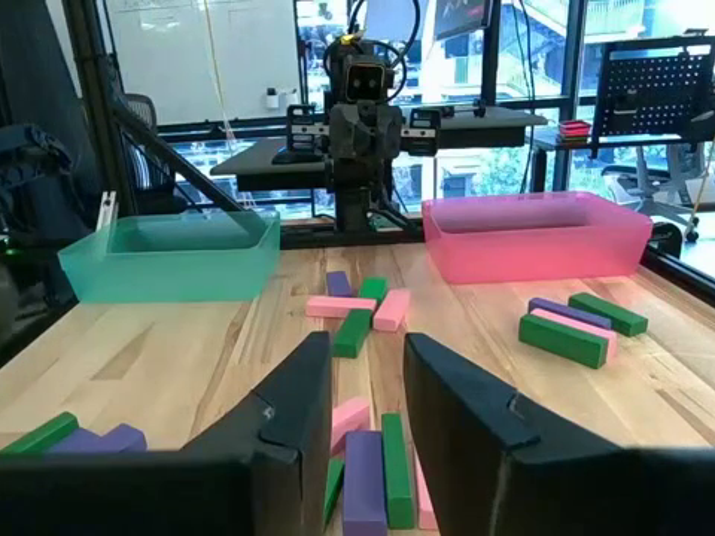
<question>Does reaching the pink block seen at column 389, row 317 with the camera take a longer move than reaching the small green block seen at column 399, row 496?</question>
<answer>yes</answer>
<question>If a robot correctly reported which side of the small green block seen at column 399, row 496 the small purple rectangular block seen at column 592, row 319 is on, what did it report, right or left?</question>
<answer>right</answer>
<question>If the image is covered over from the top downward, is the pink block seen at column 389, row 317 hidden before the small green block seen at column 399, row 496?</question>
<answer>yes</answer>
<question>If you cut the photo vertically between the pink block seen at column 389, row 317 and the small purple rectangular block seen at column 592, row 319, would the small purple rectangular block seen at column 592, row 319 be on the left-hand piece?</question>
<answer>no</answer>
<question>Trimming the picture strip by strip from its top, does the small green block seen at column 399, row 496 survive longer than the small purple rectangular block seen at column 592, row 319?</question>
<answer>yes</answer>
